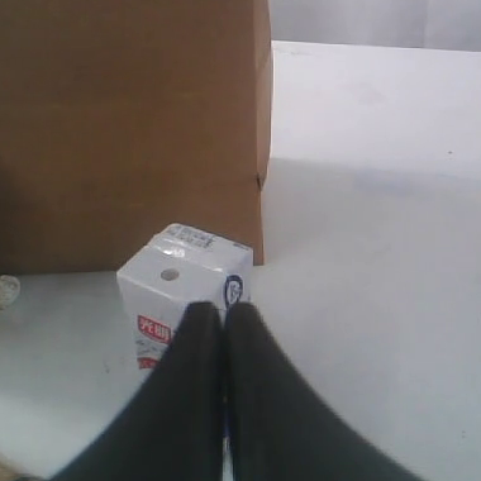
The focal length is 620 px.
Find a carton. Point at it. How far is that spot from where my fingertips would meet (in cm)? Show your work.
Where the fingertips would meet: at (208, 349), depth ≈ 12.0 cm
Carton: at (176, 289), depth ≈ 26.4 cm
Ahead = object depth − fingertip depth = 26.4 − 12.0 = 14.4 cm
Right of the fingertips ≈ -1.4 cm
Down from the fingertips ≈ 1.3 cm
Total distance = √(ahead² + right² + down²) = √(14.4² + (-1.4)² + 1.3²) = 14.5 cm
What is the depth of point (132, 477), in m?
0.062
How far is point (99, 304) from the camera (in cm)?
39.7
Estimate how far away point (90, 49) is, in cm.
31.9
